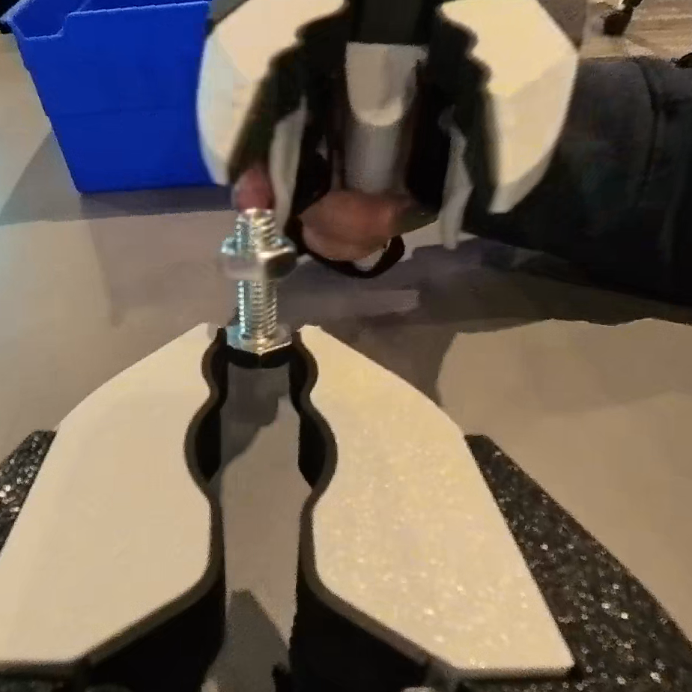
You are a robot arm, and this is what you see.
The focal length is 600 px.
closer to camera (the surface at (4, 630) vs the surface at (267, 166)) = the surface at (4, 630)
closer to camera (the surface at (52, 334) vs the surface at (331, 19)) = the surface at (331, 19)
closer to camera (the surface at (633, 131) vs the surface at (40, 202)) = the surface at (633, 131)
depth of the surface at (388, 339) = 27.0 cm
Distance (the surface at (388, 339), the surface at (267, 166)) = 11.7 cm
